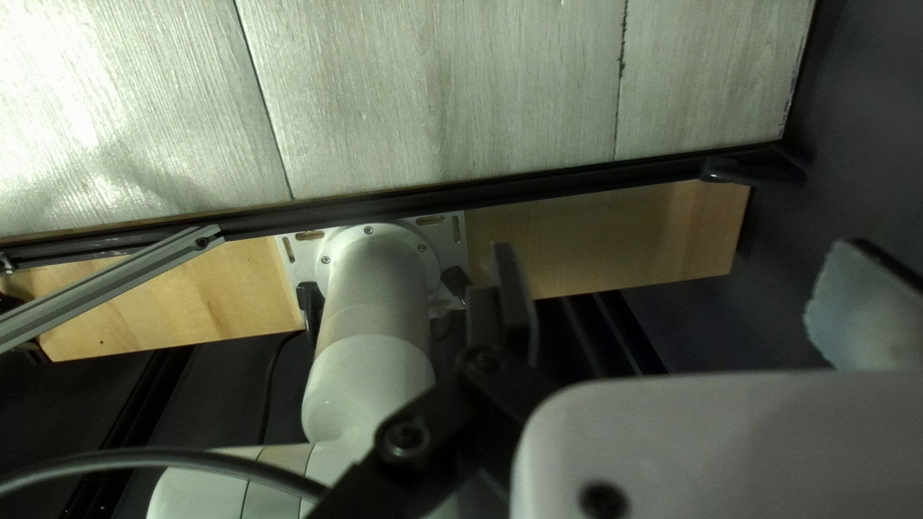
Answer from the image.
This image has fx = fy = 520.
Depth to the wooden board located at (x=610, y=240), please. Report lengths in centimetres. 54.0 centimeters
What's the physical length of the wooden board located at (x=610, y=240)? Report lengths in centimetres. 28.7 centimeters
